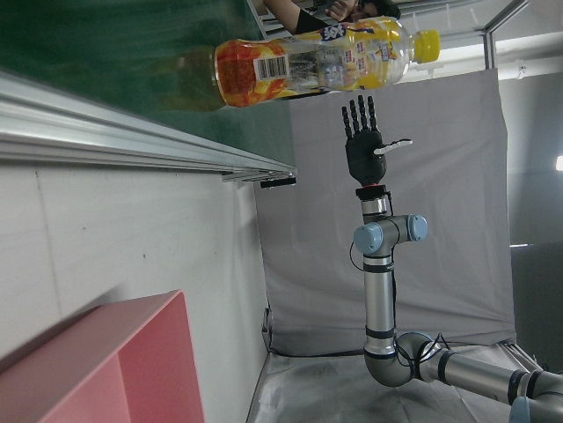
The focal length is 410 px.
Q: Where in the image do you see a bottle, and how far from the camera (in millimetres)?
A: (317, 66), 418 mm
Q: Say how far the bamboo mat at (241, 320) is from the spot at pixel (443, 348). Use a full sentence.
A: This image doesn't seem to have a bamboo mat in it.
